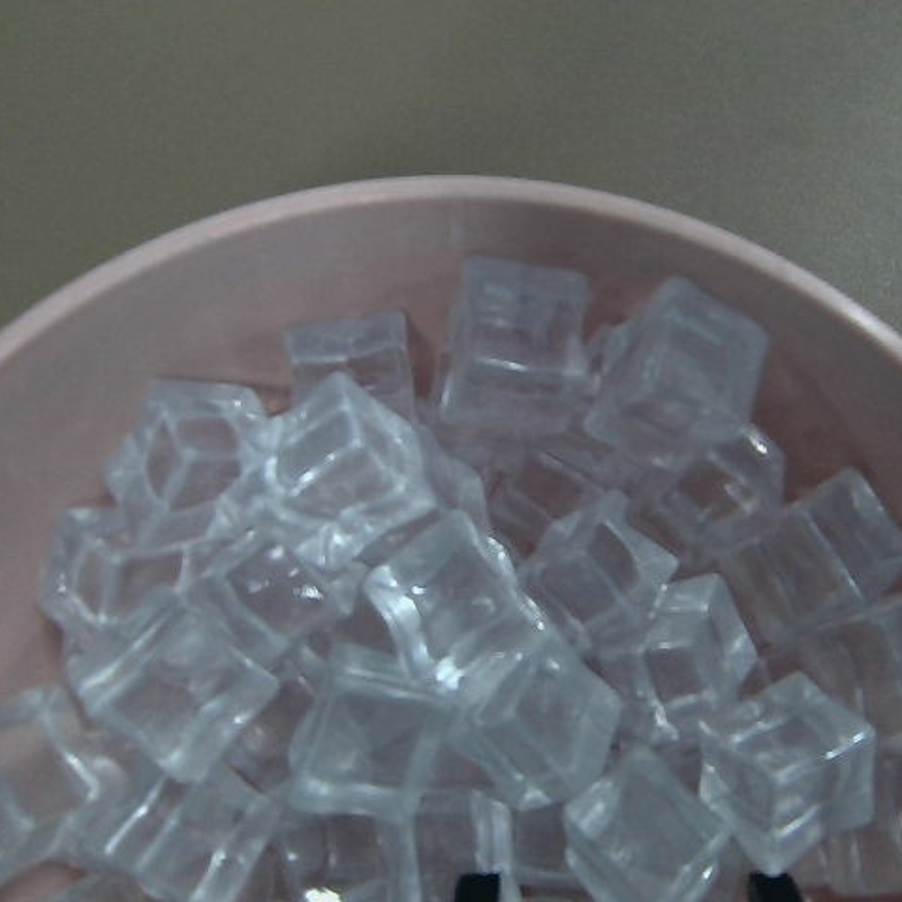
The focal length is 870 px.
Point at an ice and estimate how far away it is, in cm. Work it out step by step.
Position in the image: (786, 756)
Edges: (718, 811), (865, 724)
Apparent span = √((865 − 718)² + (811 − 724)²) = 171 px
True span ≈ 3.0 cm
Depth = focal length × true span ÷ apparent span = 870 × 3.0 ÷ 171 = 15.3 cm
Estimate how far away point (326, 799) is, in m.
0.157
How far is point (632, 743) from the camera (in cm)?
16.1
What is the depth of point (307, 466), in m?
0.156
